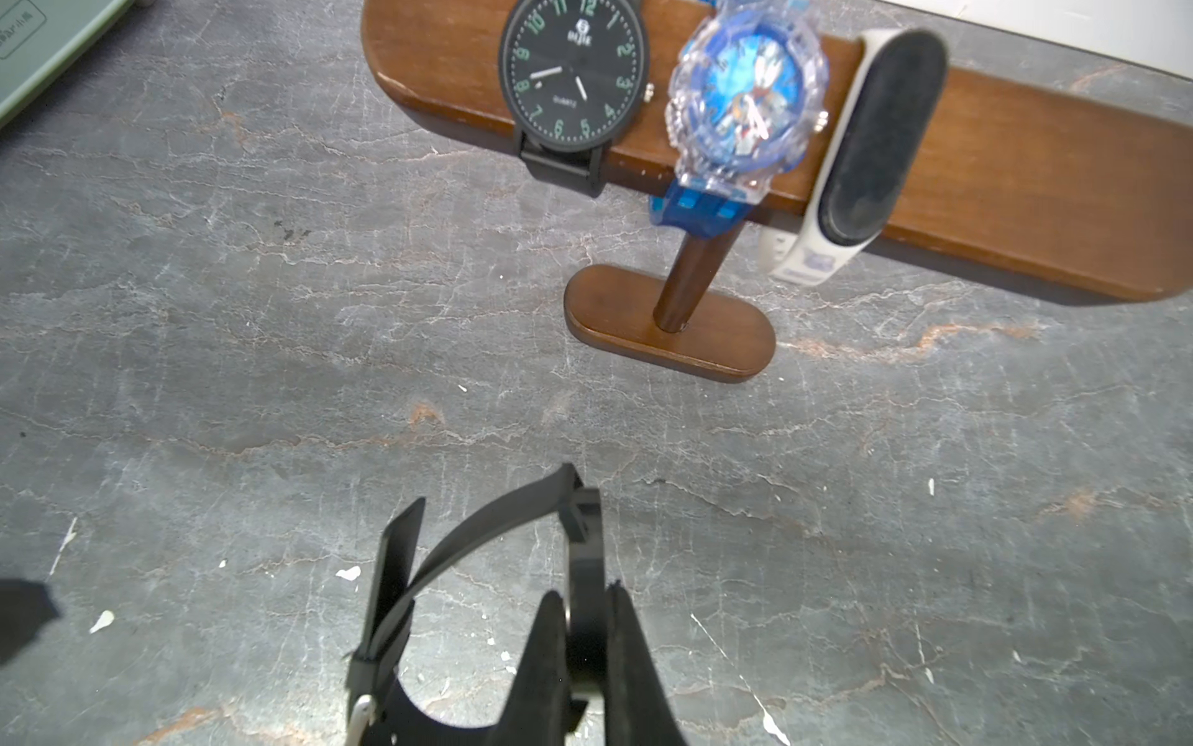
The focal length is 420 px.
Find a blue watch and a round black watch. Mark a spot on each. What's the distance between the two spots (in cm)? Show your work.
Blue watch: at (752, 71), depth ≈ 10.0 cm
Round black watch: at (573, 66), depth ≈ 11.1 cm
Gap across the image ≈ 4.4 cm
Depth gap = 11.1 - 10.0 = 1.1 cm
Straight-line distance = √(gap across the image² + depth gap²) = √(4.4² + 1.1²) = 4.5 cm
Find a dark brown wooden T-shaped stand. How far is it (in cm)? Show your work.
Pixel: (681, 327)
Edges: (588, 343), (741, 300)
Size in the image = √((741 - 588)² + (343 - 300)²) = 159 px
Actual size ≈ 9.5 cm
Distance = focal length · actual size / size in the image = 420 · 9.5 / 159 = 25.1 cm
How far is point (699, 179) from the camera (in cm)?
11.1
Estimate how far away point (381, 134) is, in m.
0.297
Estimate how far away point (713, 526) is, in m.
0.227
